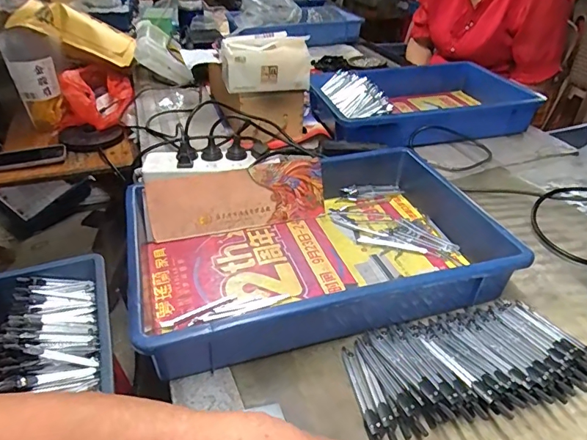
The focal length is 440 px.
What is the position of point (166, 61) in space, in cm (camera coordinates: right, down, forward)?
(-29.6, -36.9, 103.3)

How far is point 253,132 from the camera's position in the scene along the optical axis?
83.0 cm

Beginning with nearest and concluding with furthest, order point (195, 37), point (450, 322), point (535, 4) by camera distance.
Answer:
point (450, 322) → point (535, 4) → point (195, 37)

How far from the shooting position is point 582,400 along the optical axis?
423 mm

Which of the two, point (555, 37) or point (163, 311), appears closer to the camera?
point (163, 311)

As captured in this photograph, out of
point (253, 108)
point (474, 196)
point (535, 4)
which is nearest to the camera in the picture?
point (474, 196)

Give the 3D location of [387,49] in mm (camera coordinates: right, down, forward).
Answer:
(319, -577, 1497)

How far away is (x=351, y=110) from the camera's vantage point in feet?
2.676

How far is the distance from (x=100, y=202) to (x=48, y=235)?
0.708 feet

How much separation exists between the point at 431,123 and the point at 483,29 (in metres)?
0.522

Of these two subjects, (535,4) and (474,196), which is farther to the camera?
(535,4)

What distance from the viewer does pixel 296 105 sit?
83.8 centimetres

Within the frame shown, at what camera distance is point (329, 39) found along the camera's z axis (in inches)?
52.99

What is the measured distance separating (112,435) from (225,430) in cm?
7.0

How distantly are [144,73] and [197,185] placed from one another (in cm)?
63.4

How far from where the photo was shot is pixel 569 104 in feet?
6.156

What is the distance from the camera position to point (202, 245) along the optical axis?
23.18 inches

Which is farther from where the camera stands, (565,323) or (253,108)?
(253,108)

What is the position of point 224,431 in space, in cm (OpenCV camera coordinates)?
(-4.5, 13.9, 29.0)

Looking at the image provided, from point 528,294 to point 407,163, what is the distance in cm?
25.3

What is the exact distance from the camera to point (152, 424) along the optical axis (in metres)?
0.286

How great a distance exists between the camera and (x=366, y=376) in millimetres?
434

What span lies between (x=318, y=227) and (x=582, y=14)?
1.733 m
